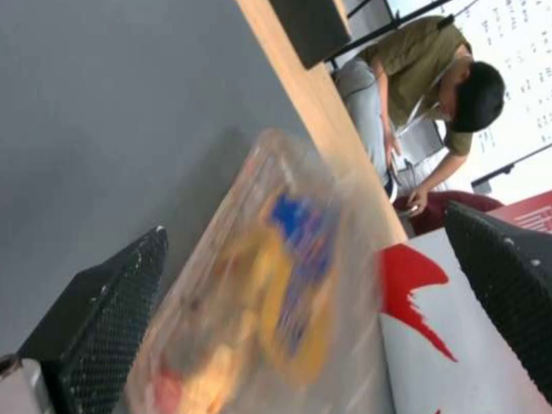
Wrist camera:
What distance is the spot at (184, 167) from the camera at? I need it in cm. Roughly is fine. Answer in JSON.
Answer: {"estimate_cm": 23}
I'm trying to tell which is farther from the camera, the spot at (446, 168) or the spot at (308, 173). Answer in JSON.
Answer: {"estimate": "spot at (446, 168)"}
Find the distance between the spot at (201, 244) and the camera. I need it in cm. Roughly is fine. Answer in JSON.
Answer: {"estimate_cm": 22}
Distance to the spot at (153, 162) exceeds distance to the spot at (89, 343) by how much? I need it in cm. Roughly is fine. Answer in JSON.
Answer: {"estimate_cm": 13}
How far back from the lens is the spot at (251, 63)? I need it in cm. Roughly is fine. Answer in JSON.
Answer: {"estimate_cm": 36}
